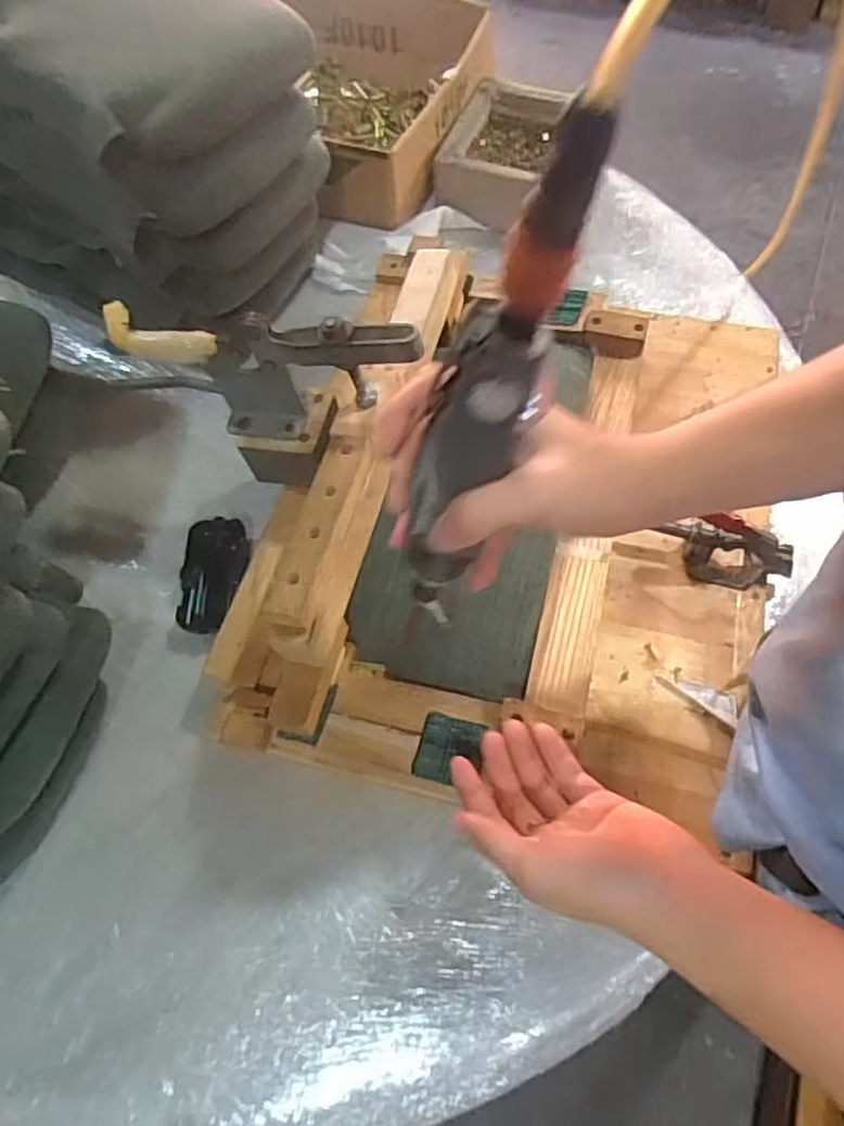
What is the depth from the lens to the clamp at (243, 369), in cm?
56.3
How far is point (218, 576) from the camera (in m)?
0.66
